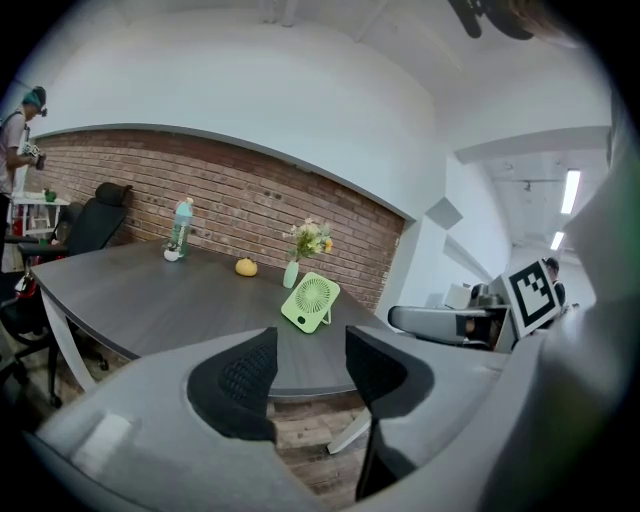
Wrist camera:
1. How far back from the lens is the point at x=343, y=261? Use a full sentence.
Measured from the camera, the point at x=343, y=261 is 1126 mm away.
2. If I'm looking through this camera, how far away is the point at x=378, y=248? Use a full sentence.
From the lens, the point at x=378, y=248 is about 1205 mm away.
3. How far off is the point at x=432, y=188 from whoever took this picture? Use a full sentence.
The distance from the camera to the point at x=432, y=188 is 999 mm.
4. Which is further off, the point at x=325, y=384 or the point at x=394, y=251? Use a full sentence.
In this photo, of the point at x=325, y=384 and the point at x=394, y=251, the more distant one is the point at x=394, y=251.
